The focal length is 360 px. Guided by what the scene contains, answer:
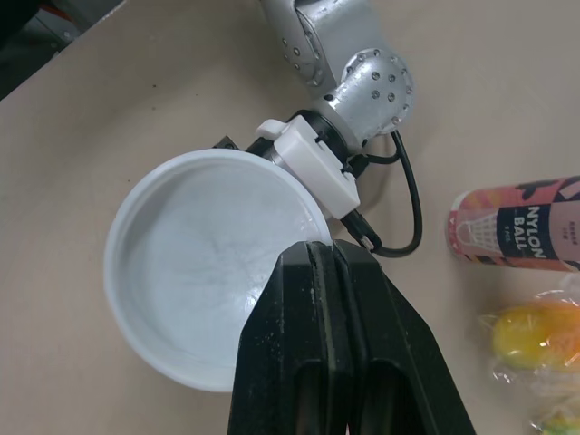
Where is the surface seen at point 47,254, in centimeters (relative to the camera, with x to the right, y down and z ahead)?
(-15.0, 2.1, 21.6)

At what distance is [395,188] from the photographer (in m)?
0.30

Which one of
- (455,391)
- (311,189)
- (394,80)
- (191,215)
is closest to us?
(455,391)

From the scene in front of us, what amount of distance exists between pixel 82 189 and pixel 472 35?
0.36m

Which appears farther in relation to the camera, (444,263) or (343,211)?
(444,263)

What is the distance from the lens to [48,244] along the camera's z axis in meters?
0.22

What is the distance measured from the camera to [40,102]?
219mm

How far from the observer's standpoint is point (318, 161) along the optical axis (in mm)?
151

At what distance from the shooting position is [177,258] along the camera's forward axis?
106 mm

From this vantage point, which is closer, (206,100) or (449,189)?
(206,100)

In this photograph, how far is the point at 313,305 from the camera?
0.07m

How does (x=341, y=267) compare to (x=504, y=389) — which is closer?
(x=341, y=267)

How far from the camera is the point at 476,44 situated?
0.34 metres

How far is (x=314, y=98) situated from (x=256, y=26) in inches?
2.91

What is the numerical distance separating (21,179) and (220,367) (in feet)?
0.64

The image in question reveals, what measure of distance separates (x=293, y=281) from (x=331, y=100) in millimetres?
168

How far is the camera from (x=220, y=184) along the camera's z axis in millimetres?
105

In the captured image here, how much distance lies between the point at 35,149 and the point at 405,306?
0.24 meters

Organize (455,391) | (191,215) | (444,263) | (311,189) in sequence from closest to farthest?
(455,391) → (191,215) → (311,189) → (444,263)

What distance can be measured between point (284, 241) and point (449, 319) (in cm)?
26.5

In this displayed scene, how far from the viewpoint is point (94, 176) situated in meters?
0.23

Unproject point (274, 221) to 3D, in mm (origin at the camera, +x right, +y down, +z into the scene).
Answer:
(-5, 1, 108)

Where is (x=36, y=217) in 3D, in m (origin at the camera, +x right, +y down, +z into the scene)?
(-0.156, -0.001, 0.216)
